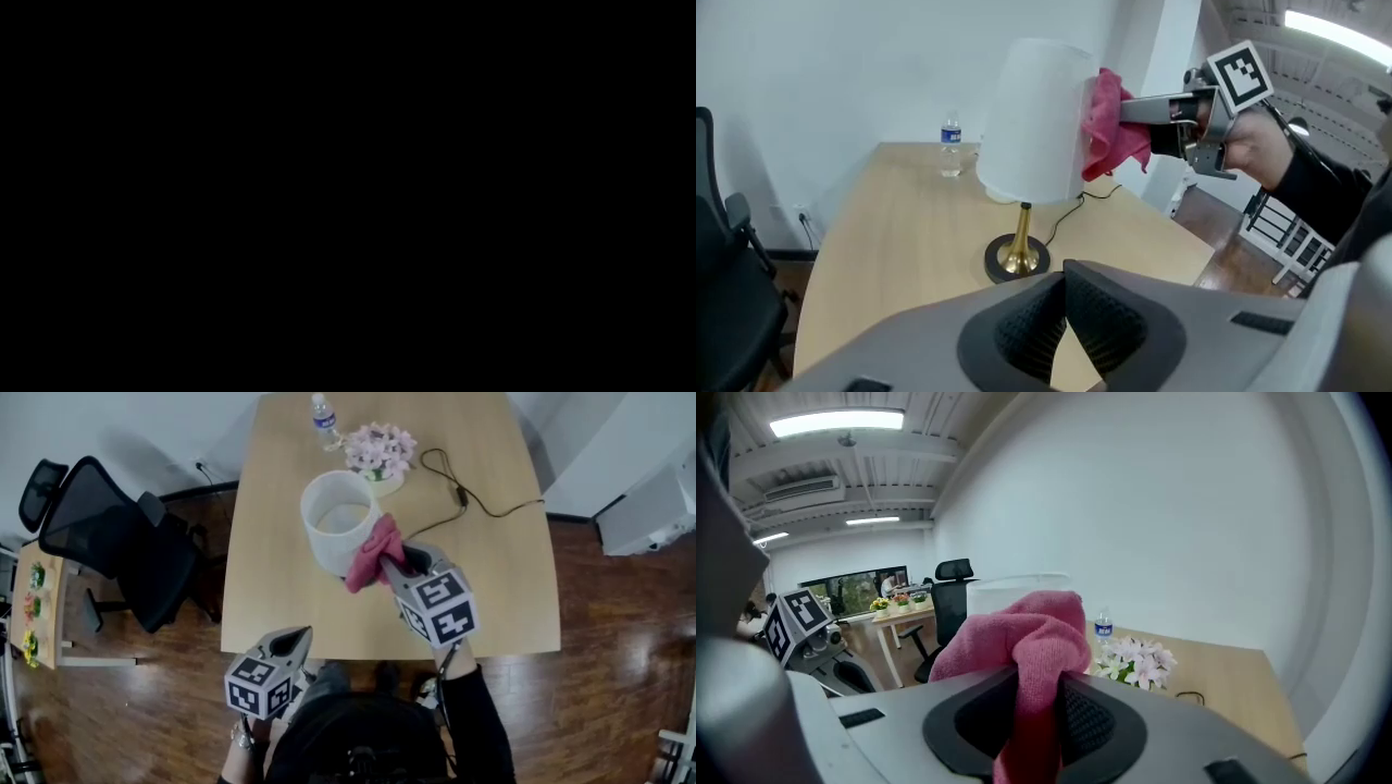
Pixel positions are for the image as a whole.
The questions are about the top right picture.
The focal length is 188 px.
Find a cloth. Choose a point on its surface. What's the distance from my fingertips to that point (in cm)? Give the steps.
Where the fingertips would meet: at (1074, 255), depth ≈ 11.0 cm
Cloth: at (1110, 134), depth ≈ 21.8 cm
Forward = object depth − fingertip depth = 21.8 − 11.0 = 10.8 cm
Right of the fingertips ≈ 4.9 cm
Down from the fingertips ≈ -9.5 cm
Distance = √(forward² + right² + down²) = √(10.8² + 4.9² + (-9.5)²) = 15.2 cm
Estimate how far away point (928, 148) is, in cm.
74.4
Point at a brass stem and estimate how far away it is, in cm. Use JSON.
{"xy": [1024, 238], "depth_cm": 32.4}
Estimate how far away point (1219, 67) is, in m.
0.153
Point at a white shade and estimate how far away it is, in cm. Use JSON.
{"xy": [1031, 138], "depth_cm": 19.4}
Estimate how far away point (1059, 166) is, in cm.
20.7
